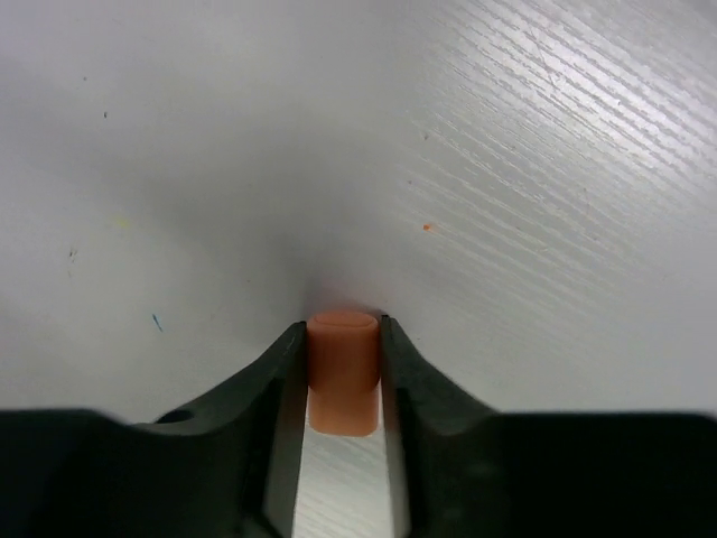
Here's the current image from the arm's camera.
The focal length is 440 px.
Query: closer one? pixel column 596, row 207 / pixel column 95, row 318
Result: pixel column 596, row 207
Query: So is the short orange cap at column 342, row 376 further from the camera than 0.06 m, would you say?
Result: Yep
Query: dist the short orange cap at column 342, row 376 to pixel column 95, row 318 (meters)? Leave out the unit.
Result: 0.096
Query: camera to pixel column 493, row 300 distance pls
In meters, please. Leave out the unit.
Result: 0.148
Query: Judging from the image, how far is pixel column 664, row 27 from pixel column 2, row 220 (meters)? Leave out the unit.
Result: 0.214
Query: Determine whether pixel column 2, row 220 is located at a distance greater than 0.08 m from the camera.
Result: Yep
Query: What is the direct line distance between pixel column 596, row 207 and pixel column 167, row 158 (meters)? Leave out the unit.
Result: 0.136
